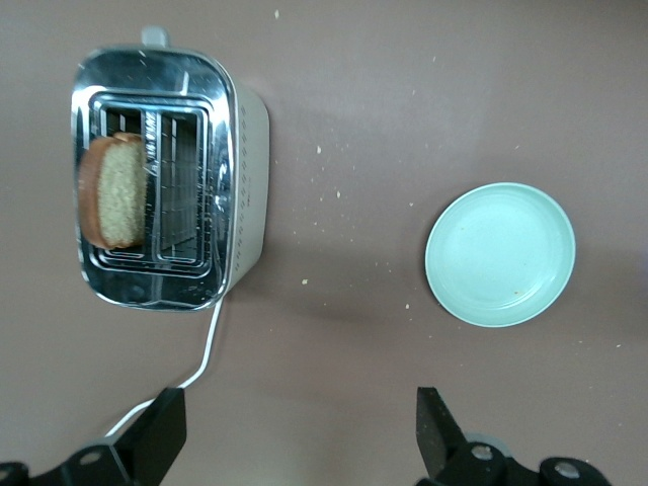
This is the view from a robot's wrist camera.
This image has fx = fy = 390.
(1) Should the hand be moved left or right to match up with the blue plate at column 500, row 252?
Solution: Right
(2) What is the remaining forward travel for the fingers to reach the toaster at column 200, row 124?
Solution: 19.9 cm
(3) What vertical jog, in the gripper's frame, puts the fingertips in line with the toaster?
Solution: 15.6 cm up
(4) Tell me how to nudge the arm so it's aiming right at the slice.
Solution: 17.6 cm left / 11.6 cm up
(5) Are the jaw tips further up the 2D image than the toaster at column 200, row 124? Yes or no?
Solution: No
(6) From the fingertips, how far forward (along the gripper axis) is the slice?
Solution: 18.2 cm
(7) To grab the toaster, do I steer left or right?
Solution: Left
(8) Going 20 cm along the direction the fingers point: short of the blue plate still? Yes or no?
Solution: Yes
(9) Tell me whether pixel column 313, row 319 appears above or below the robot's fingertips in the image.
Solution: Above
